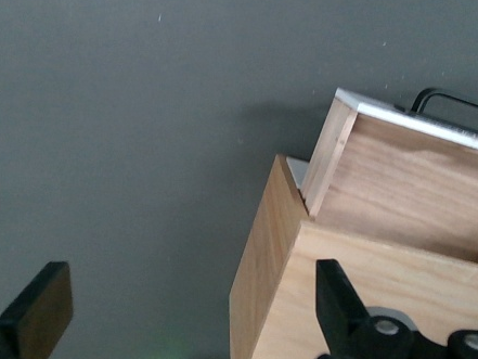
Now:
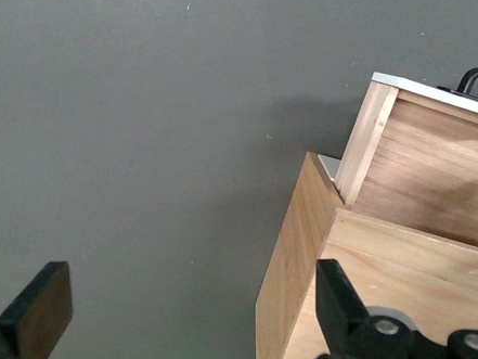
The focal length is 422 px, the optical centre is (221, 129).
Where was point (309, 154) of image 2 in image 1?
[278, 157]
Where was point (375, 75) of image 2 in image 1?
[338, 92]
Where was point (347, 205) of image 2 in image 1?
[311, 216]
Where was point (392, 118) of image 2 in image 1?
[354, 132]
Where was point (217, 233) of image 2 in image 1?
[192, 232]
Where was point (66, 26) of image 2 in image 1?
[38, 36]
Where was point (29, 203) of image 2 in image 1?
[7, 207]
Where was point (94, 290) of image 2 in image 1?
[75, 287]
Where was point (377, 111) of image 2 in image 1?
[339, 129]
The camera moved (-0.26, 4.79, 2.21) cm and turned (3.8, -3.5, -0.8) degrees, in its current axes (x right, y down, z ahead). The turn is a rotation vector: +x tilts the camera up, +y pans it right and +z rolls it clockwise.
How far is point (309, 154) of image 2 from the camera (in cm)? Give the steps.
Same point in image 1: (278, 157)
Lens distortion: small
Without the rotation = (278, 157) rotated by (-3.8, 3.5, 0.8) degrees = (304, 187)
Shift in y = 187 - 154 = 33 px
Pixels from centre = 187 - 129 = 58 px
Depth = (focal length * move down - pixels from centre * move ahead) / shift = (422 * 4.79 - 58 * 2.21) / 33 = (2021.38 - 128.18) / 33 = 1893.2 / 33 = 57.4 cm
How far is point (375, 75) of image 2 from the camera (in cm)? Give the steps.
Same point in image 1: (338, 92)
Lens distortion: small
Without the rotation = (338, 92) rotated by (-3.8, 3.5, 0.8) degrees = (366, 121)
Shift in y = 121 - 75 = 46 px
Pixels from centre = 121 - 129 = -8 px
Depth = (focal length * move down - pixels from centre * move ahead) / shift = (422 * 4.79 - (-8) * 2.21) / 46 = (2021.38 - (-17.68)) / 46 = 2039.06 / 46 = 44.3 cm
